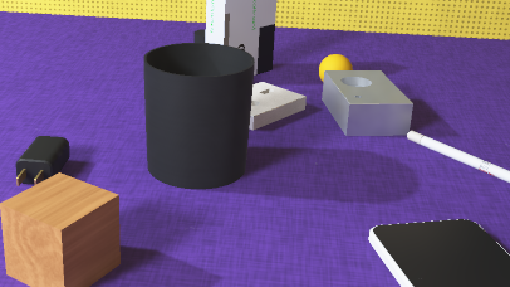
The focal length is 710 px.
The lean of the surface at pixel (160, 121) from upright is 2 deg.
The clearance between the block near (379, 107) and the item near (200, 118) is 10.1 centimeters.
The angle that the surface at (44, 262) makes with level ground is 90 deg.
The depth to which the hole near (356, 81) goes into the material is 0.8 centimeters.
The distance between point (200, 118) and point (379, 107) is 18.4 centimeters.
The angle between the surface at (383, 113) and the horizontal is 90 deg.
